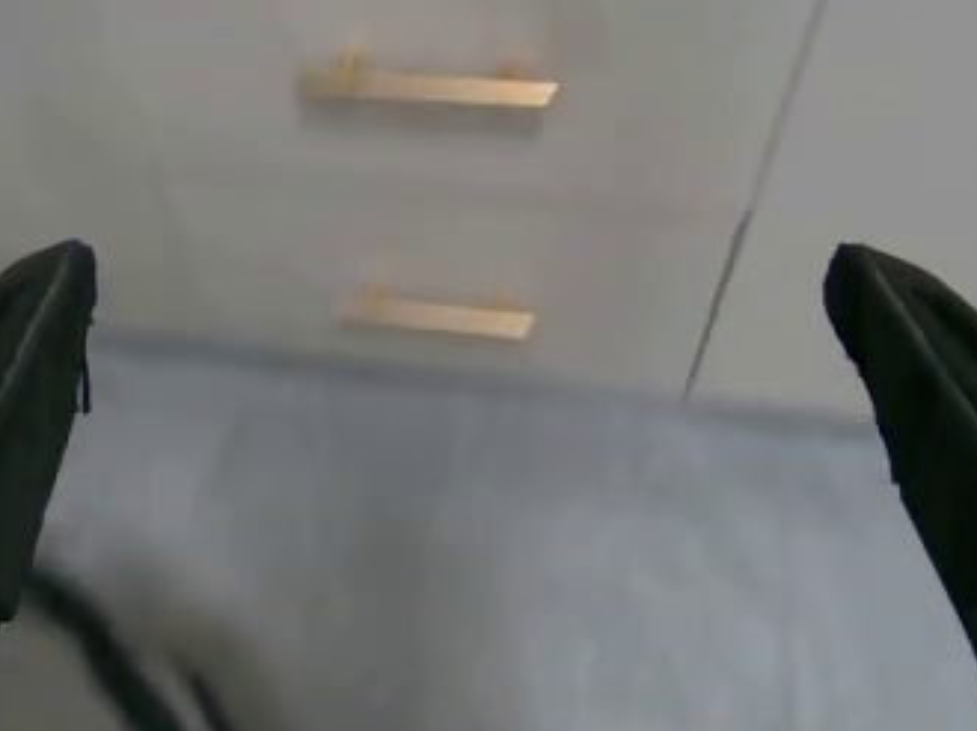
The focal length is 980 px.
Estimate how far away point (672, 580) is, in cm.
81.3
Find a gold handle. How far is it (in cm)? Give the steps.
Pixel: (372, 310)
Edge pixels: (343, 303), (529, 326)
Apparent span = √((529 - 343)² + (326 - 303)²) = 187 px
Actual span ≈ 14.8 cm
Depth = focal length · actual span / apparent span = 980 · 14.8 / 187 = 77.6 cm
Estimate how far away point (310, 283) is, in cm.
77.5
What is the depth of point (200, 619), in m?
0.801
